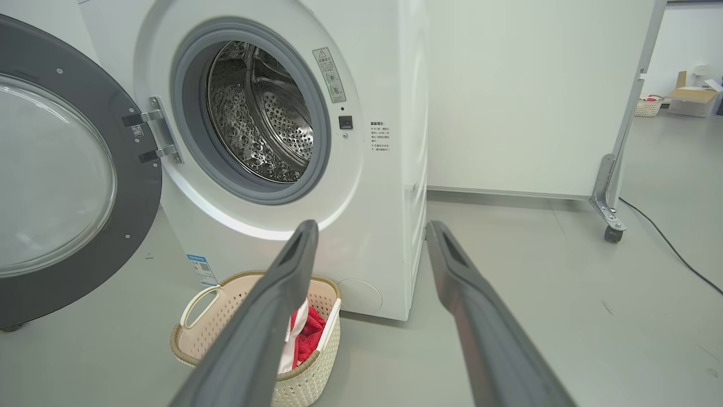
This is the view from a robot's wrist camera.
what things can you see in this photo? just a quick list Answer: washing machine, laundry basket, clothes, white panel, cable, cardboard box, gripper fingers
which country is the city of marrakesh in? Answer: marrakesh is in morocco.
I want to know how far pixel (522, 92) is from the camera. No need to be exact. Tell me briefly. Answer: Measured from the camera, pixel (522, 92) is 881 millimetres away.
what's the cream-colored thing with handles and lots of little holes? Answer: a laundry basket
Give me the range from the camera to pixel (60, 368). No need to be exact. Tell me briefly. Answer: From the viewpoint of this photo, pixel (60, 368) is 623 millimetres away.
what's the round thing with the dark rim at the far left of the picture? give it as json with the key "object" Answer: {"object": "washing machine door"}
